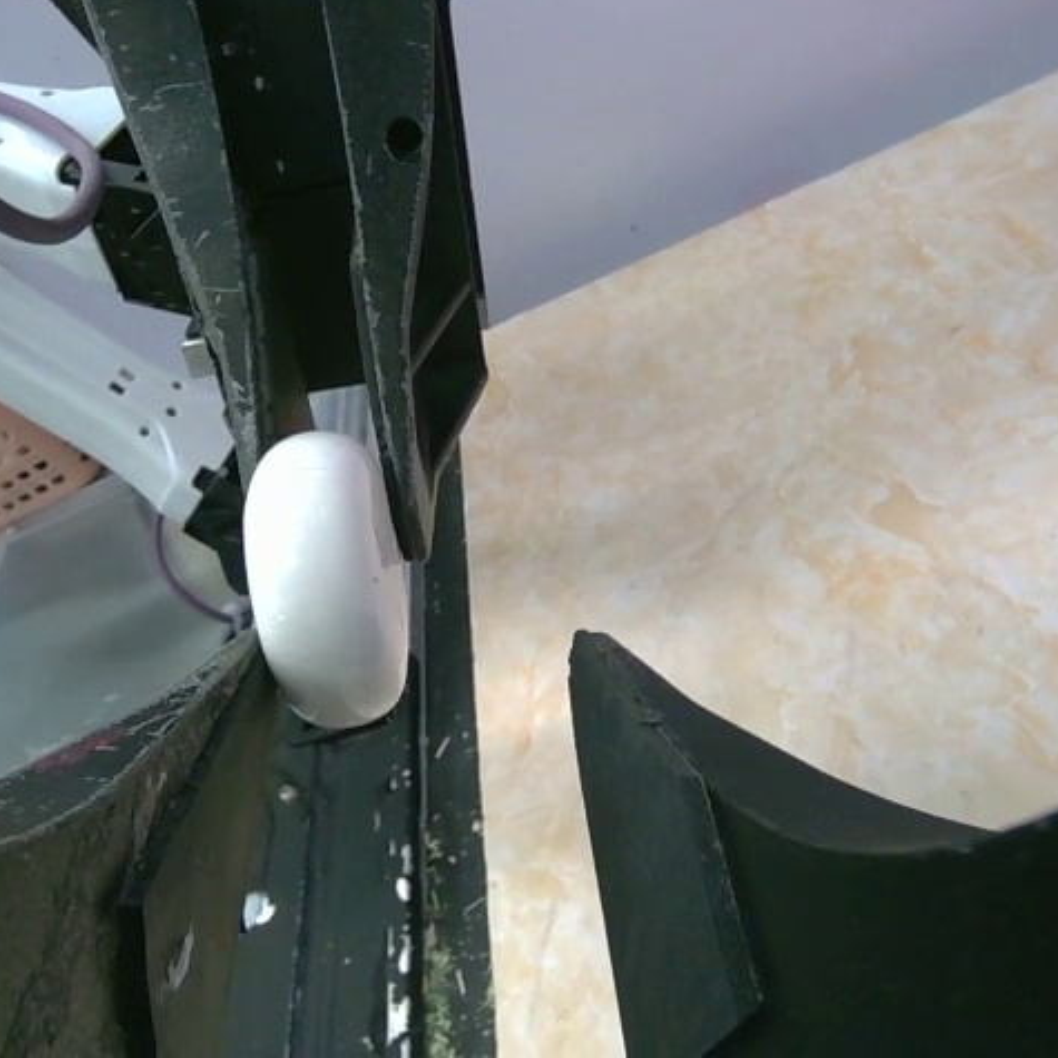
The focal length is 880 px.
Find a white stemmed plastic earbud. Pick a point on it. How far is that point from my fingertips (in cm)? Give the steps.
Where the fingertips would meet: at (430, 649), depth ≈ 14.9 cm
White stemmed plastic earbud: at (326, 566), depth ≈ 12.6 cm
Ahead = object depth - fingertip depth = 12.6 - 14.9 = -2.3 cm
Right of the fingertips ≈ -1.4 cm
Down from the fingertips ≈ -1.5 cm
Total distance = √(ahead² + right² + down²) = √((-2.3)² + (-1.4)² + (-1.5)²) = 3.1 cm
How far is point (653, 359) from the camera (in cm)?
60.8
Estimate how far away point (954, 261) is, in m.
0.532
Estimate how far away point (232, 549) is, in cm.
48.1
